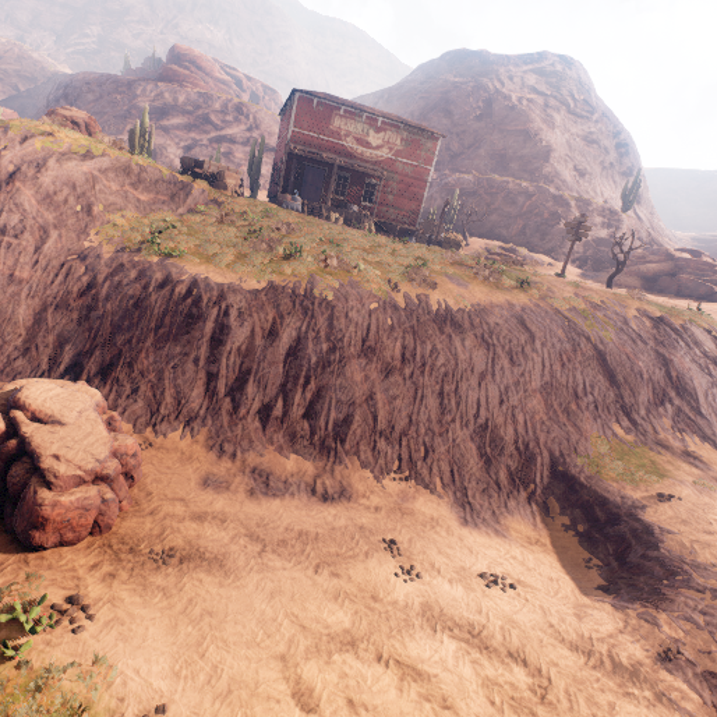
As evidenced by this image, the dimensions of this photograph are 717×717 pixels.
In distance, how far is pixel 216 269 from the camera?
15.6 meters

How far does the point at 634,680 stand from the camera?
8.71 meters

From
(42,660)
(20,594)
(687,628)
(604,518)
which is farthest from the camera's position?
(604,518)

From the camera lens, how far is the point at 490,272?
20.6 meters

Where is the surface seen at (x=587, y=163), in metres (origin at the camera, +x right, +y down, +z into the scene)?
(27.97, -23.96, 57.10)

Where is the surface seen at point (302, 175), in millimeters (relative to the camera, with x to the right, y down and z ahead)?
(-3724, -11848, 28532)

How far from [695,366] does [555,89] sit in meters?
61.0

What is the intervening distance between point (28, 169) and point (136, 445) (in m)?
13.0

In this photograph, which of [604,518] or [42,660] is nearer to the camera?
[42,660]

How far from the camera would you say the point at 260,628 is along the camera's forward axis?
311 inches

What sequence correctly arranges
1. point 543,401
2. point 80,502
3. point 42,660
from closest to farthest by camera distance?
1. point 42,660
2. point 80,502
3. point 543,401

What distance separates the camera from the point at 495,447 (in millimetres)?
15108

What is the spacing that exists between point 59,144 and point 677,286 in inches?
1477

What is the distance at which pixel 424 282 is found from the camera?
18.1m

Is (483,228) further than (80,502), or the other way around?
(483,228)

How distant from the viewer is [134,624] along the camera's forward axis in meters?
7.29

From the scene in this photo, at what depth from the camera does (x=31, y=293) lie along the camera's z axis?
14120 millimetres

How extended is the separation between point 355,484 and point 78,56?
9632cm

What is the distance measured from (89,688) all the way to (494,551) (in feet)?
30.8

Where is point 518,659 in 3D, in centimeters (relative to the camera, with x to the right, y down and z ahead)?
(300, 572, 880)

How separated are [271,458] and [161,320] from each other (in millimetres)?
5756

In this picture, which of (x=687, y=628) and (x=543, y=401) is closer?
(x=687, y=628)

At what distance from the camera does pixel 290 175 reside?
2732cm
